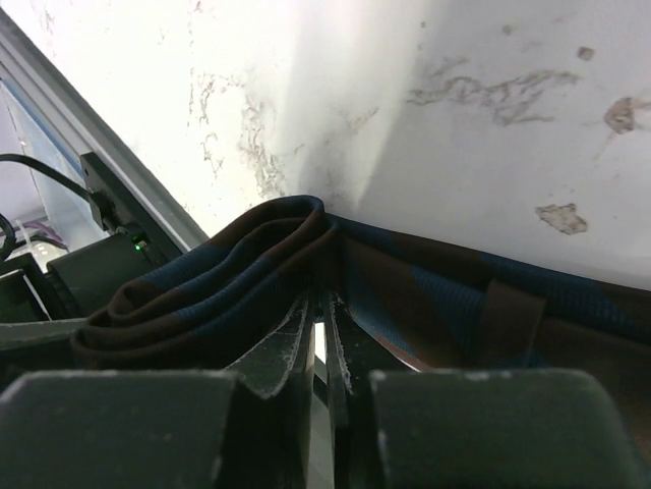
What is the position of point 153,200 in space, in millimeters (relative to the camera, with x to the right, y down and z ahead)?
(-118, -31, 275)

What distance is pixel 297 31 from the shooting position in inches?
4.91

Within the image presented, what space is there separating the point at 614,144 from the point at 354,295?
8.6 centimetres

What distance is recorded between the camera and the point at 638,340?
3.48 inches

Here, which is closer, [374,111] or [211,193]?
[374,111]

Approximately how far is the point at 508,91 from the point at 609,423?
8.0 cm

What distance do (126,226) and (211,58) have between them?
167mm

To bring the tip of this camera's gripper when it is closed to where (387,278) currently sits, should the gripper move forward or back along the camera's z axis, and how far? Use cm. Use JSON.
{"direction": "back", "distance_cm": 2.0}

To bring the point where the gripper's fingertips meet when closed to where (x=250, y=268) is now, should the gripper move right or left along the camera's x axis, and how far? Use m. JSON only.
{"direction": "left", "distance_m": 0.020}

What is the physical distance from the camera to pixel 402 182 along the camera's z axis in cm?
12.3

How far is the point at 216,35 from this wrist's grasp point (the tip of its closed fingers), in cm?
10.9

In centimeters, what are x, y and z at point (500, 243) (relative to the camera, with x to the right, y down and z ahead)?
(4.9, 0.0, 10.9)

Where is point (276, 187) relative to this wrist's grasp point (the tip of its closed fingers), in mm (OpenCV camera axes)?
(-18, -45, 19)

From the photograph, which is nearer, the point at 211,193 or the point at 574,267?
the point at 574,267

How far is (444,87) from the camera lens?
0.330 feet

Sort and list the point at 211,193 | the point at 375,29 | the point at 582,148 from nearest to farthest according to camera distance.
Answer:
the point at 582,148 → the point at 375,29 → the point at 211,193

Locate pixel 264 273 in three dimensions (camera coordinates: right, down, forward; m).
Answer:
(-0.018, 0.008, 0.120)

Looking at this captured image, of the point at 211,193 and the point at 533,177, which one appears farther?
the point at 211,193

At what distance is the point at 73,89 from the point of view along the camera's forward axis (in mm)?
288

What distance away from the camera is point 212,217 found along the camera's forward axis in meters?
0.222

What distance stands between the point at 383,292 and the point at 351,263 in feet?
0.052

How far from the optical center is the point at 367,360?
85mm

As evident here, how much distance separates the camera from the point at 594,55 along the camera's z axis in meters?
0.077

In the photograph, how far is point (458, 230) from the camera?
4.57 inches

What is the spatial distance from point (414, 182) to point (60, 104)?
13.05 inches

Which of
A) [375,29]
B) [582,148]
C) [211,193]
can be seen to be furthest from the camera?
[211,193]

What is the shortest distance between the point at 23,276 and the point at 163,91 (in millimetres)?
135
